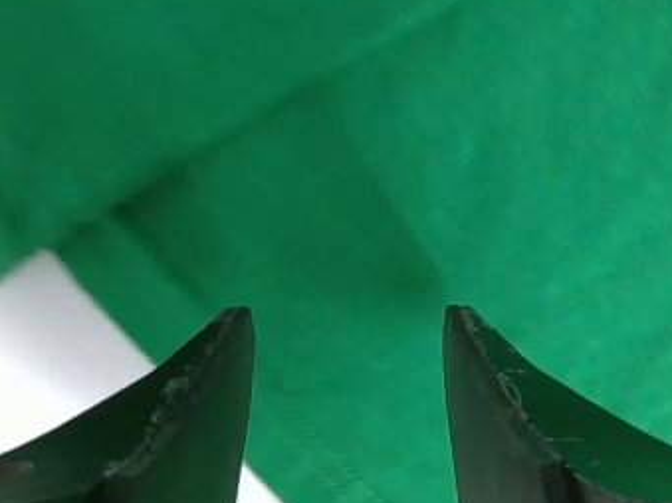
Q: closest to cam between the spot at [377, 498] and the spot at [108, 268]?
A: spot at [108, 268]
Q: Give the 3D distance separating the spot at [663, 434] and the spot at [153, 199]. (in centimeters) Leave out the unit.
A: 12
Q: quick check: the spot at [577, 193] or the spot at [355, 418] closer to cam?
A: spot at [577, 193]
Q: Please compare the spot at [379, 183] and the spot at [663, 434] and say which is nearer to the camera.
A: spot at [379, 183]
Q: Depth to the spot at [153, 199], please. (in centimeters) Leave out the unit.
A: 15
